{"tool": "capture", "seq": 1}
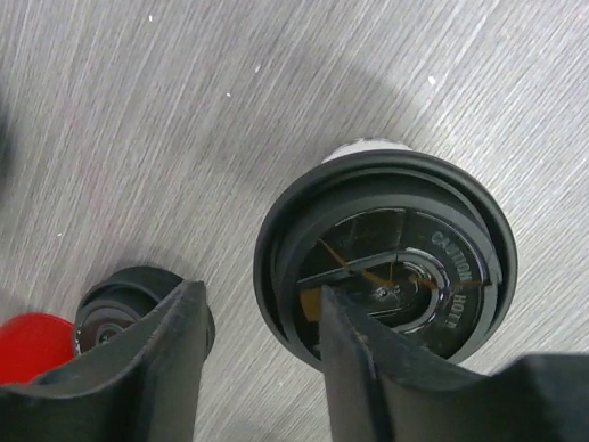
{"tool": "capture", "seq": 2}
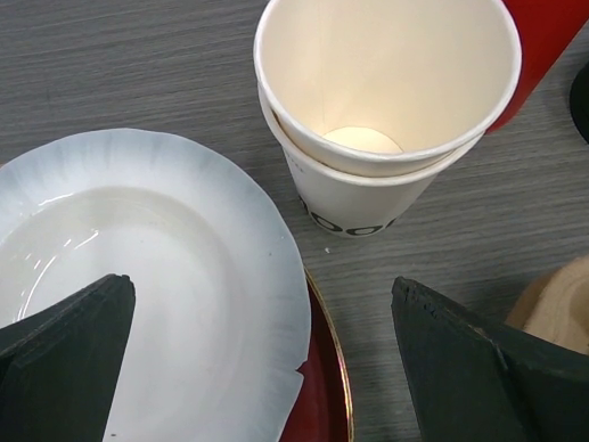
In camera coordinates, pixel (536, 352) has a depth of 8.7cm.
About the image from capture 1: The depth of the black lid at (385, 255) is 13.8cm.
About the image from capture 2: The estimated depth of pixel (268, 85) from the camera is 14.9cm.
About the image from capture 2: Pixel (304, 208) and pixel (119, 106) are 14.9cm apart.
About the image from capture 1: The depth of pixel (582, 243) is 25.4cm.
